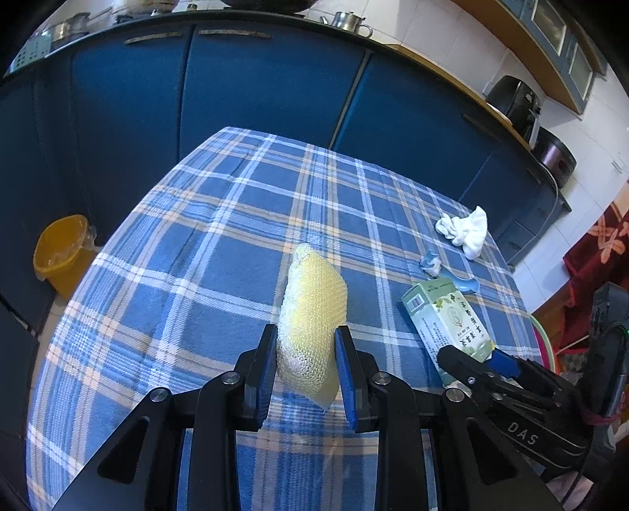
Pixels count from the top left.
**Depth-wise, which is further back, the point at column 257, row 273 or the point at column 179, row 363?**
The point at column 257, row 273.

**Looking at this photo, what's the depth of the checked-cloth worktop at column 205, row 244 in centimeters?**
18.2 centimeters.

